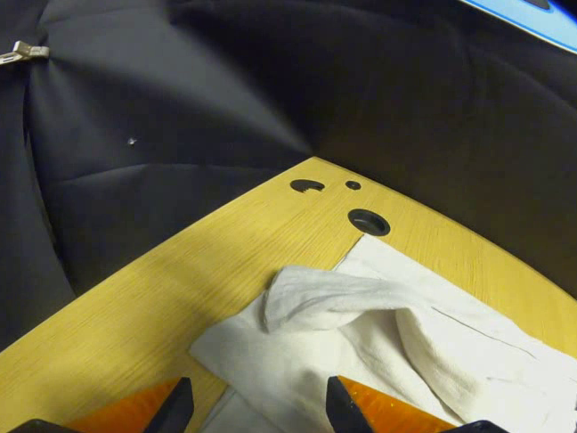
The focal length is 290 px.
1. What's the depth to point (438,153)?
32.5 centimetres
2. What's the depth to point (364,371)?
15.8 centimetres
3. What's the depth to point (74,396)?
10.9 centimetres
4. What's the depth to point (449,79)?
25.1 centimetres
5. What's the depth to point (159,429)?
6.8 centimetres
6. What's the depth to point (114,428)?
6.1 centimetres
